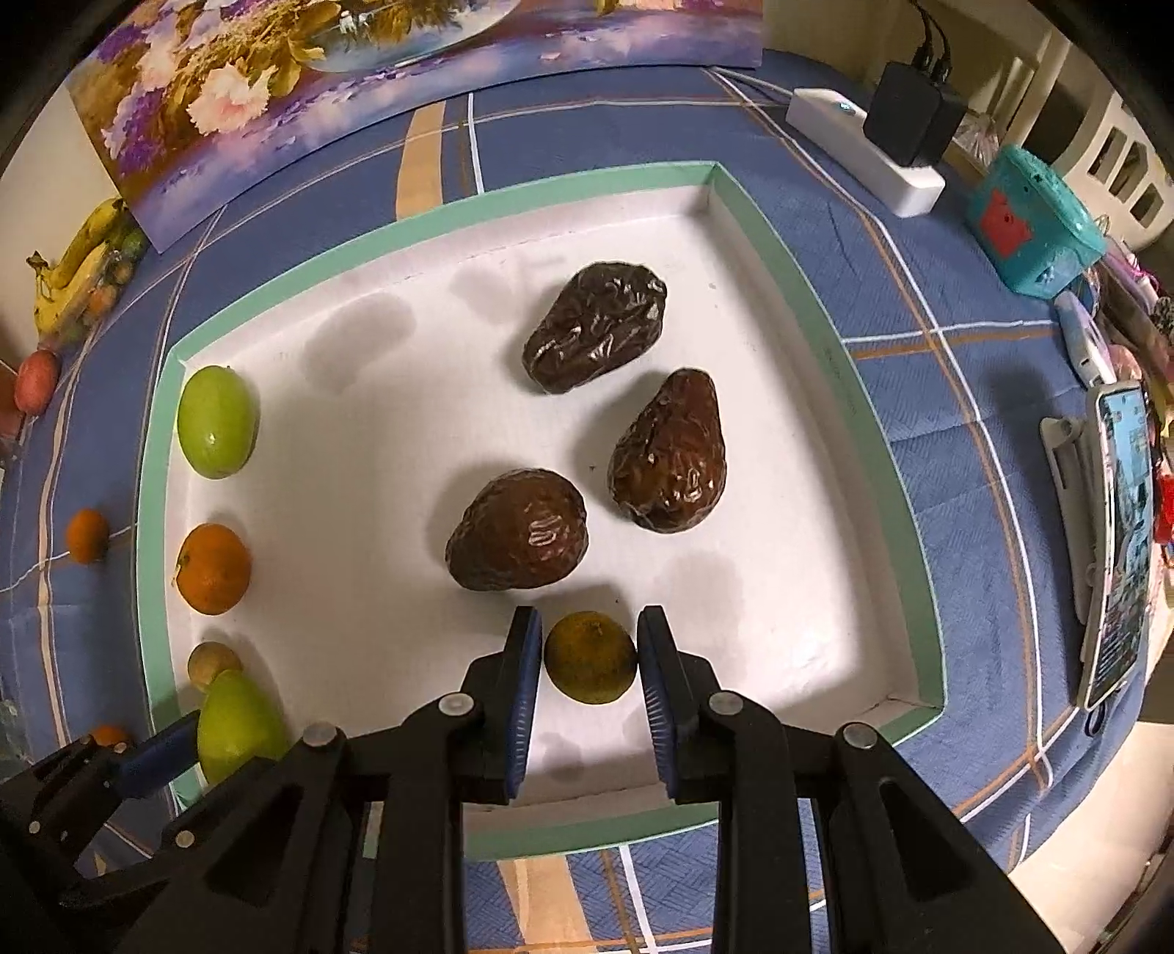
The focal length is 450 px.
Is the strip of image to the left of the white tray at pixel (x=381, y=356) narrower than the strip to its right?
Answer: yes
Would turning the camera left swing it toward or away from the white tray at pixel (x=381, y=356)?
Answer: toward
